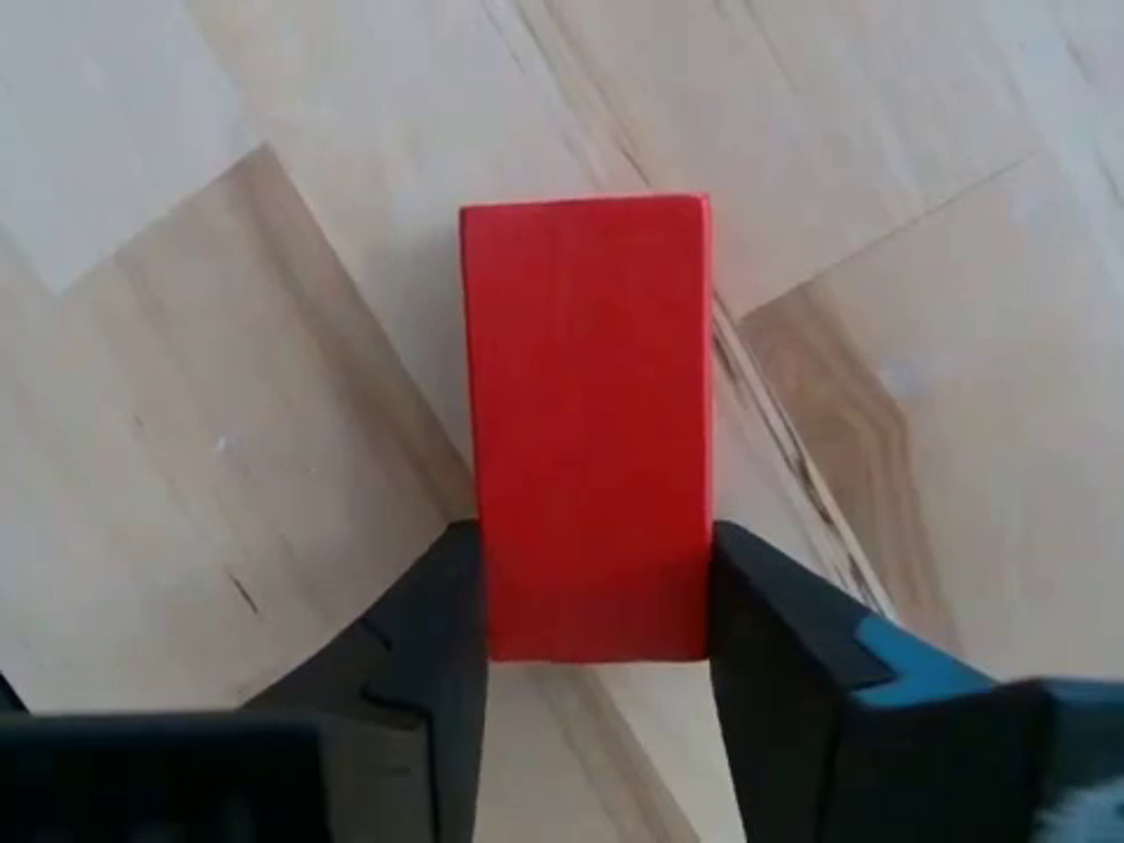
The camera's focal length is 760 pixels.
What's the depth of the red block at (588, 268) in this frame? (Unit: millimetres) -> Roughly 88mm.
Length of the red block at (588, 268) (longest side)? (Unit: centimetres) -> Roughly 5.6cm.
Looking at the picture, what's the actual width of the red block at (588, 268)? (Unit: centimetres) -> Roughly 2.8cm.
